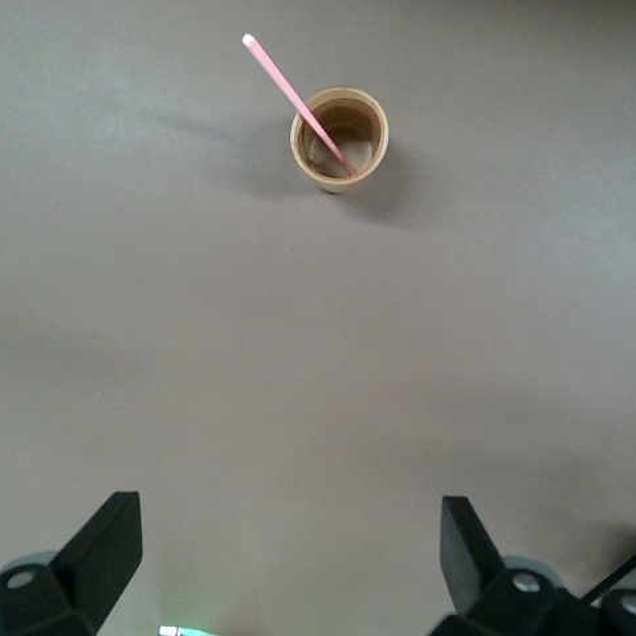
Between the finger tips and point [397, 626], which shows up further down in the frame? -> Point [397, 626] is further down in the frame.
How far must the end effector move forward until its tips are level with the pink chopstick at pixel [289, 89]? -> Something like 0.252 metres.
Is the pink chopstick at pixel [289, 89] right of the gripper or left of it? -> The answer is left.
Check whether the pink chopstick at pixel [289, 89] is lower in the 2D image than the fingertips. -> No.
